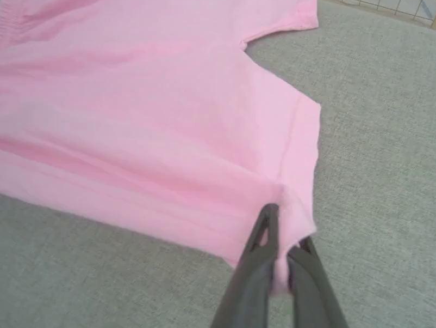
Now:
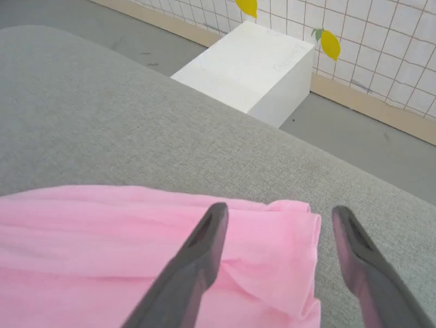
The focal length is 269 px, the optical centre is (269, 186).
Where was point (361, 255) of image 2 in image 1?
on the gripper
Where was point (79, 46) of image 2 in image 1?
out of view
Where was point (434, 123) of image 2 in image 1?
[386, 14]
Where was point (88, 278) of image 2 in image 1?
[133, 44]
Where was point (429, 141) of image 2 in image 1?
hidden
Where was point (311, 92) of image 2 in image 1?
hidden
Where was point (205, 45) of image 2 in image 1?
out of view
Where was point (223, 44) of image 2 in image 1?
out of view
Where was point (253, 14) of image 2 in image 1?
out of view
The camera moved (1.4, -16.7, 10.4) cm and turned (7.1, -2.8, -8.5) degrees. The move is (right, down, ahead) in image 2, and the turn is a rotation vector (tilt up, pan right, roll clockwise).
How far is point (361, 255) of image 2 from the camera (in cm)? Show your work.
Match in image 1: it moves with the camera, so can't triangulate
Estimated depth ≈ 8.1 cm
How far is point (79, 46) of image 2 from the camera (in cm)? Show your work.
Match in image 1: out of view, so can't triangulate
Estimated depth ≈ 32.3 cm
